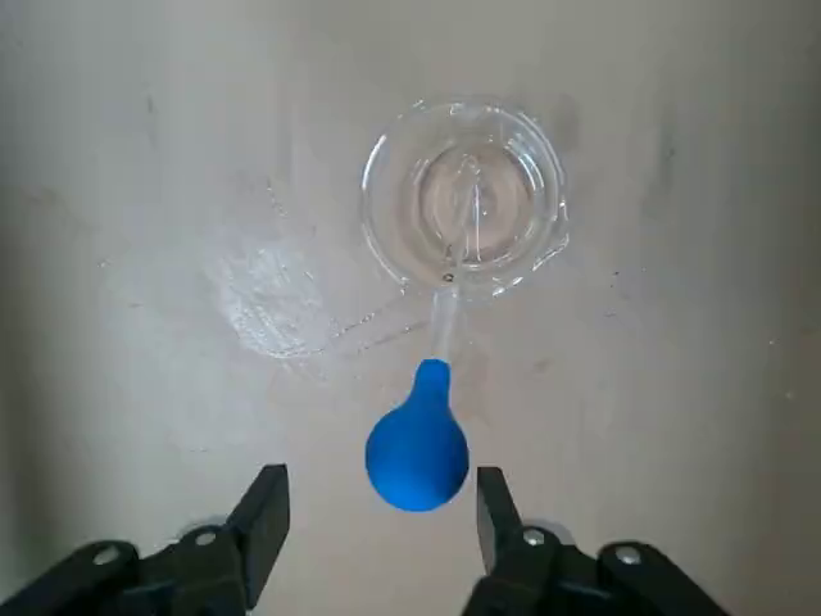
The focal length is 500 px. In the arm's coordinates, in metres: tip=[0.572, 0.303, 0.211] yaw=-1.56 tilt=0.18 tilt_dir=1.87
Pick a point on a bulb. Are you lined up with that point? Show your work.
Bulb: at (417, 452)
Spot straight below the gripper: (385, 484)
Error right in the image ≈ 0.011 m
Error up in the image ≈ 0.013 m
Image right, in the arm's axes = (cos(yaw), sin(yaw)) = (cos(-1.56), sin(-1.56)) = (0.011, -1.000)
Image up, in the arm's axes = (-sin(yaw), cos(yaw)) = (1.000, 0.011)
Move = error right × image right + error up × image up = 0.011 × (0.011, -1.000) + 0.013 × (1.000, 0.011) = (0.013, -0.011) m
Target = tip + move = (0.572, 0.303) + (0.013, -0.011) = (0.585, 0.292) m
Length of the move = √(0.013² + (-0.011)²) = 0.017 m
Lined up (within 0.02 m)? 0.017 < 0.02, so yes
